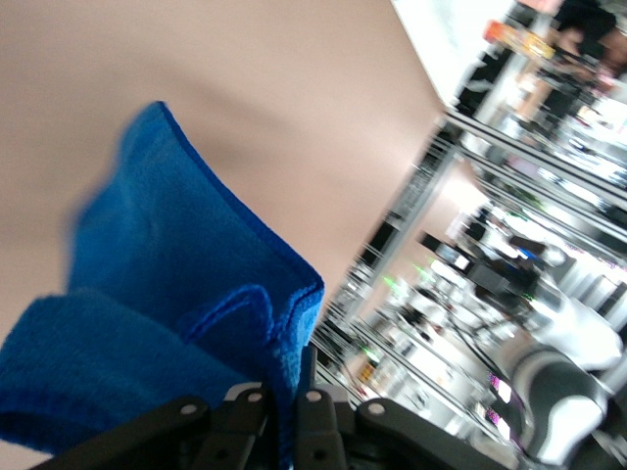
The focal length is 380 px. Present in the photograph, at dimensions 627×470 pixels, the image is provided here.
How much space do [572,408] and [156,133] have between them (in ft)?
1.764

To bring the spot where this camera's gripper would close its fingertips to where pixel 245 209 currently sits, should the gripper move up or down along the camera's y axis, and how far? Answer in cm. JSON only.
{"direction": "up", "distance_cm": 8.4}

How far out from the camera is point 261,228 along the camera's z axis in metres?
0.255

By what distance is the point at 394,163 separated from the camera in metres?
1.241

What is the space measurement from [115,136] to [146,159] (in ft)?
0.505

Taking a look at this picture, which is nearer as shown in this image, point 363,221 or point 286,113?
point 286,113

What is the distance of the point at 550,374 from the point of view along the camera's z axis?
0.449 m

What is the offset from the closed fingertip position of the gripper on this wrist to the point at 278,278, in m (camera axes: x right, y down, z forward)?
(-0.011, -0.040, 0.054)

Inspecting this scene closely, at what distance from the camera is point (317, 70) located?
2.256 ft

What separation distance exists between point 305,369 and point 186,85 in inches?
18.40

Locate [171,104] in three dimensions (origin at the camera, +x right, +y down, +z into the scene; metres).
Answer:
(-0.189, -0.177, 0.495)

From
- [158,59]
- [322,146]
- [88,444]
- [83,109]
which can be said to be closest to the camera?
[88,444]

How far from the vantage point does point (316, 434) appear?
9.5 centimetres

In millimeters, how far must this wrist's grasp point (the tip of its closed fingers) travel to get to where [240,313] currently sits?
52

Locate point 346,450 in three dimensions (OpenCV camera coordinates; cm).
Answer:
(0.9, 6.1, 10.9)

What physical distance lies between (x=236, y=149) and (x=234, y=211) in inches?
15.85

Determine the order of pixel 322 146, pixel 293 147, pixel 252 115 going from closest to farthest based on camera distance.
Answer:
pixel 252 115 → pixel 293 147 → pixel 322 146

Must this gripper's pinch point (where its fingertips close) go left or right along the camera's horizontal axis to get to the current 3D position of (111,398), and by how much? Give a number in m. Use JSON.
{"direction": "left", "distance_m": 0.088}

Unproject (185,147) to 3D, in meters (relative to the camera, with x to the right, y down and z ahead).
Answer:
(-0.116, -0.082, 0.336)

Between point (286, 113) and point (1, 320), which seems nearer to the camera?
point (1, 320)

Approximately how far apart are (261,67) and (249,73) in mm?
25

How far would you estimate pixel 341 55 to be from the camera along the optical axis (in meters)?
0.716

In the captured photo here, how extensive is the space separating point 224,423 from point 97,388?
0.354 feet

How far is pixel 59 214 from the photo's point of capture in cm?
45.8

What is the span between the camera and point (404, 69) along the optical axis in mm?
938

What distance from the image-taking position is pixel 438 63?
1.031m

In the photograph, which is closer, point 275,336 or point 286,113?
point 275,336
